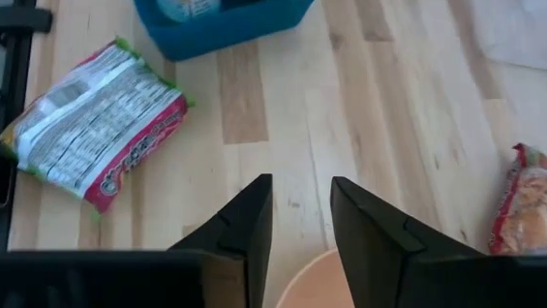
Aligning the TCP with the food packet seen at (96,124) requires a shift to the left.
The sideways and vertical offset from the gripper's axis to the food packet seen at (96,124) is 157 mm to the left and 26 mm down.
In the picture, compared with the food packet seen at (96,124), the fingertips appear lower.
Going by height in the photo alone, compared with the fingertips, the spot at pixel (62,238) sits lower.
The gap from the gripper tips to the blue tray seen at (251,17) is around 245 mm.
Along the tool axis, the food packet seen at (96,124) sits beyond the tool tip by 147 mm.
